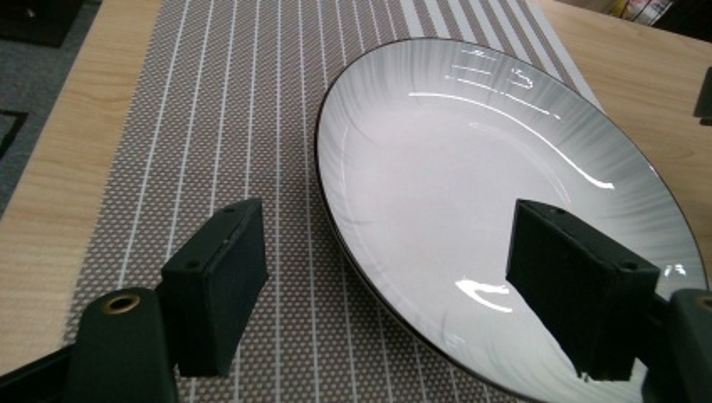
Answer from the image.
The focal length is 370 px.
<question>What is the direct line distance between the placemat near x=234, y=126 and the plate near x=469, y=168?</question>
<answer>~11.8 centimeters</answer>
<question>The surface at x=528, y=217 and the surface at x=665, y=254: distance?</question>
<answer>The distance is about 13.1 centimeters.</answer>
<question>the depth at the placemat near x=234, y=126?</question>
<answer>Roughly 16.5 centimeters from the viewpoint.</answer>
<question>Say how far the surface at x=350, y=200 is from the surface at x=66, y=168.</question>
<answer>Best guess: 10.6 centimeters.</answer>
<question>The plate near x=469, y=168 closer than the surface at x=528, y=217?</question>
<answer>No.</answer>
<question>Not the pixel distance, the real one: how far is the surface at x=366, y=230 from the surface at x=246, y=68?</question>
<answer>10.9 centimeters or so.</answer>
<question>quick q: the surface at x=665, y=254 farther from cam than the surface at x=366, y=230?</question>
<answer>Yes.</answer>
